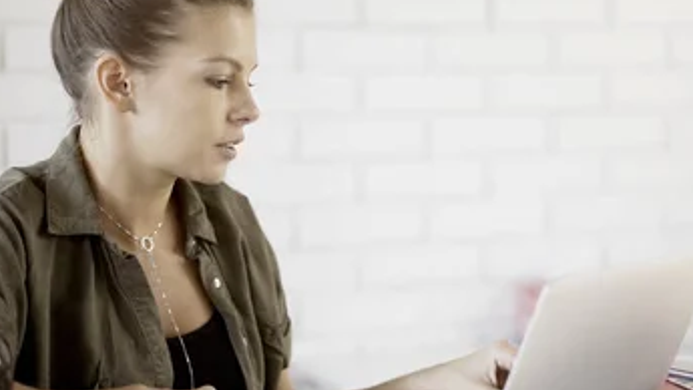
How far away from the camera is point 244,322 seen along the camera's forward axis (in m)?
2.58

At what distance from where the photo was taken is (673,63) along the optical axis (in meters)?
3.75

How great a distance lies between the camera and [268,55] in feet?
10.9

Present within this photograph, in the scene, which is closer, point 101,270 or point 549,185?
point 101,270

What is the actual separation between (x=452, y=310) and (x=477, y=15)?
0.61 metres

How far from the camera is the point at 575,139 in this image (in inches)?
144

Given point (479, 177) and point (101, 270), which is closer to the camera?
point (101, 270)

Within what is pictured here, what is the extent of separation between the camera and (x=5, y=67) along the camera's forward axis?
3.09 metres

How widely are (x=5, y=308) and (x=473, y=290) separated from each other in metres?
1.52

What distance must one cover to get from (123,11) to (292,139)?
0.99 meters

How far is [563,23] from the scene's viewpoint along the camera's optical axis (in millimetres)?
3611

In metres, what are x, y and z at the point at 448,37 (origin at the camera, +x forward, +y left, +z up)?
(3.49, -0.21, 0.32)

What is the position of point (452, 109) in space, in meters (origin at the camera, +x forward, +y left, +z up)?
(3.51, -0.22, 0.17)

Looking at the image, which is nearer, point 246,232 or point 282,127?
point 246,232

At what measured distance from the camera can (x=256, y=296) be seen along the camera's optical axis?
2.62 meters

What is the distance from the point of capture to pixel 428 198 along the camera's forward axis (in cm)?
351

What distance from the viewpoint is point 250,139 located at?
10.9 ft

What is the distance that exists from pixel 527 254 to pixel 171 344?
132cm

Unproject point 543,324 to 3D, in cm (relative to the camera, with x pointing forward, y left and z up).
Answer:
(172, -20, -13)

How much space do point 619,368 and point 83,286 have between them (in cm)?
79

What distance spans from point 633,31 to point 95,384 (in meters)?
1.76
